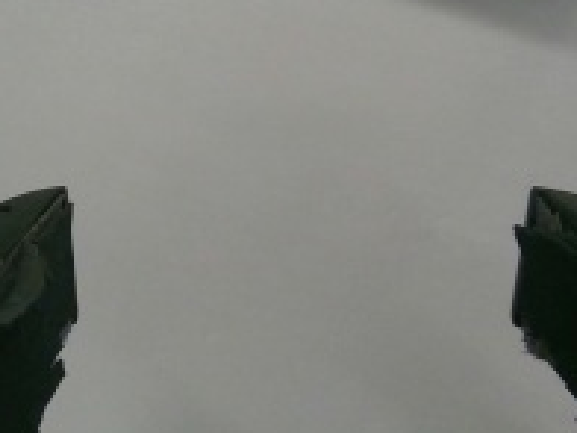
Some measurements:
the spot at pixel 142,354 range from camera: 8 inches
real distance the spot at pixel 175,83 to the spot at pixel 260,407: 5 inches
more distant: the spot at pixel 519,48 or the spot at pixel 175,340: The spot at pixel 519,48
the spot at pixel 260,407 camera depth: 7 inches
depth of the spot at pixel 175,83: 10 inches
